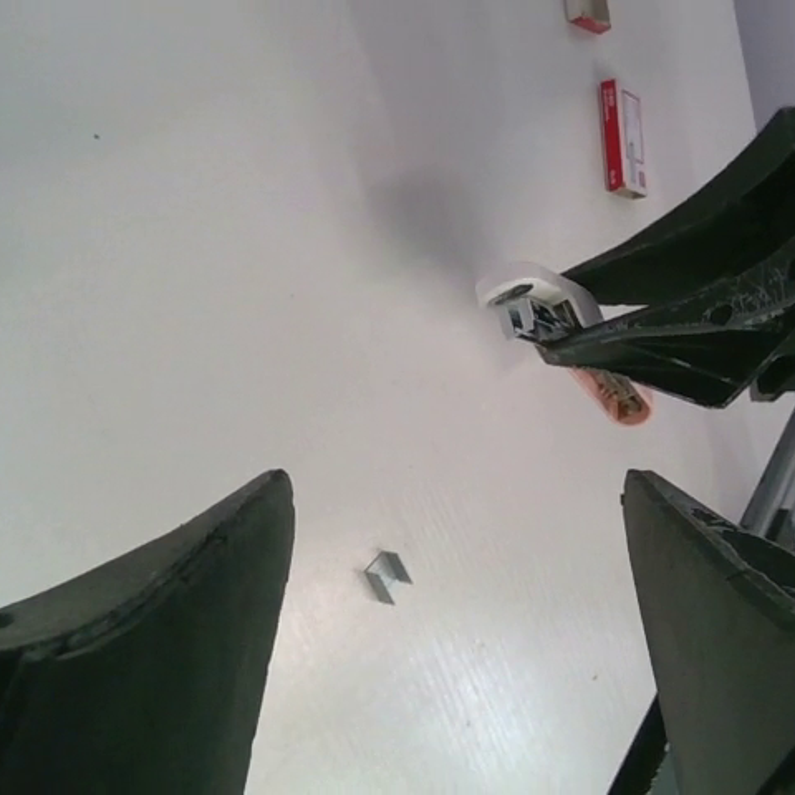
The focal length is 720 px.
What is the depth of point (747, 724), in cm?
8.6
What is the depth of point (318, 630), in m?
0.261
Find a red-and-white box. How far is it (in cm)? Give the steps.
Position in the image: (625, 158)
Opposite edges: (619, 85), (627, 196)
Size in pixels = √((627 - 619)² + (196 - 85)²) = 111 px
Real size ≈ 6.8 cm
Depth = focal length × real size / size in pixels = 720 × 6.8 / 111 = 44.1 cm
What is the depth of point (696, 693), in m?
0.106
